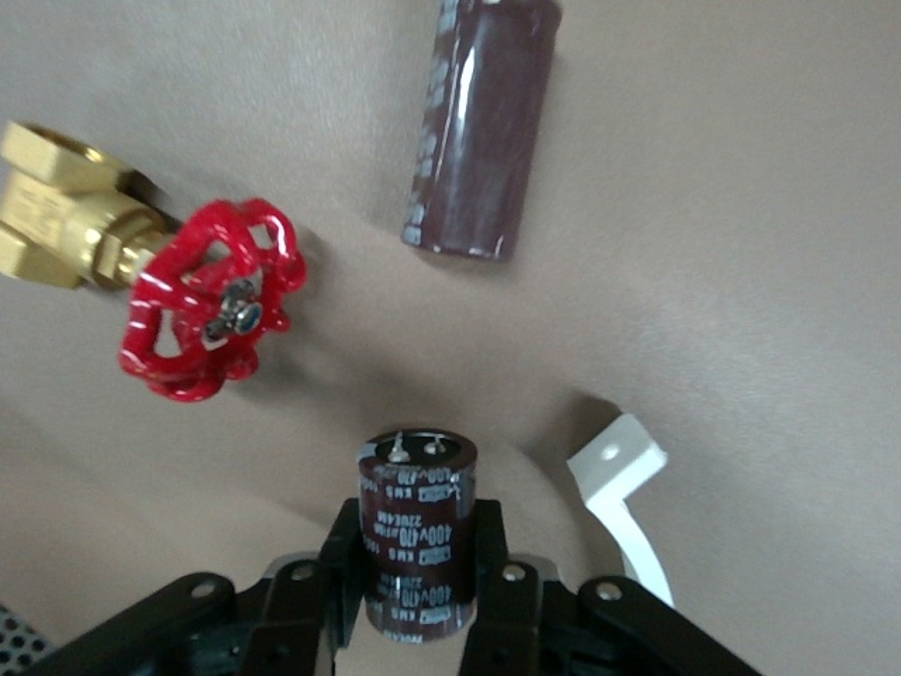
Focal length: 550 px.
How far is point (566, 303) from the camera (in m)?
0.161
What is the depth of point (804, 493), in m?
0.180
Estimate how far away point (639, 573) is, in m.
0.154
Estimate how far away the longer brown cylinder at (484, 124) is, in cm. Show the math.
Real size ≈ 2.7 cm
Endpoints: (424, 114), (537, 133)
Size in pixels = √((537 - 424)² + (133 - 114)²) = 115 px
Depth = focal length · real size / size in pixels = 550 · 2.7 / 115 = 12.9 cm
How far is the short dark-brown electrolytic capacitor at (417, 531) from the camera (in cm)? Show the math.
Real size ≈ 5.5 cm
Endpoints: (417, 428), (417, 642)
Size in pixels = 642 - 428 = 214 px
Depth = focal length · real size / size in pixels = 550 · 5.5 / 214 = 14.1 cm
